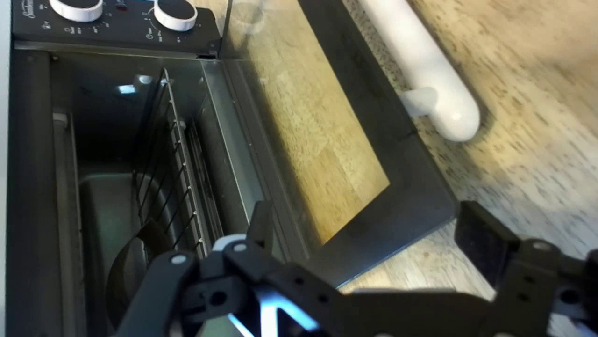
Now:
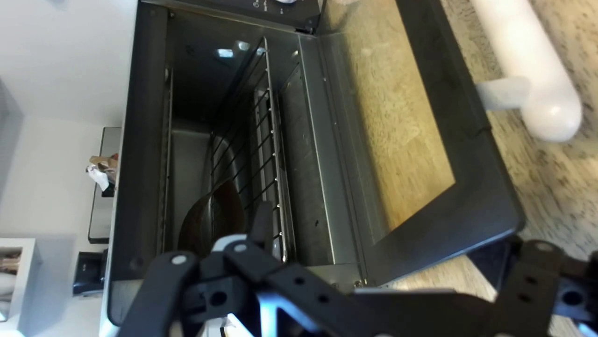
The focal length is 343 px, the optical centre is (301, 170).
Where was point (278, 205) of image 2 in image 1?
[200, 239]
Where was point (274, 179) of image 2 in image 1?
[193, 212]
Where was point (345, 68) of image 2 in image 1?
[253, 87]
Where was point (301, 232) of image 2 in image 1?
hidden
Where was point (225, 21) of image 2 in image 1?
[118, 57]
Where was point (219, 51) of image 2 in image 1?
[120, 88]
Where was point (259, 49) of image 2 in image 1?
[162, 81]
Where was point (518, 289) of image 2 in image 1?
on the gripper
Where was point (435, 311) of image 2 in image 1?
on the gripper
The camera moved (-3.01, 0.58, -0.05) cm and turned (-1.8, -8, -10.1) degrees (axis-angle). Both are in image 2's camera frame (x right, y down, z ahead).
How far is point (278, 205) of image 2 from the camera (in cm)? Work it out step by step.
In image 1: (200, 239)
Lens distortion: small
Without the rotation = (200, 239) rotated by (1.8, 8, 10.1) degrees = (241, 212)
Shift in x = 241 - 278 = -37 px
Pixels from centre = 241 - 301 = -60 px
Depth = (focal length * move right - pixels from centre * move ahead) / shift = (343 * (-3.01) - (-60) * (-0.05)) / (-37) = (-1032.43 - 3) / (-37) = -1035.43 / (-37) = 28.0 cm
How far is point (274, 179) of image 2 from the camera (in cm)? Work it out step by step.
In image 1: (193, 212)
Lens distortion: small
Without the rotation = (193, 212) rotated by (1.8, 8, 10.1) degrees = (239, 185)
Shift in x = 239 - 274 = -35 px
Pixels from centre = 239 - 301 = -62 px
Depth = (focal length * move right - pixels from centre * move ahead) / shift = (343 * (-3.01) - (-62) * (-0.05)) / (-35) = (-1032.43 - 3.1) / (-35) = -1035.53 / (-35) = 29.6 cm
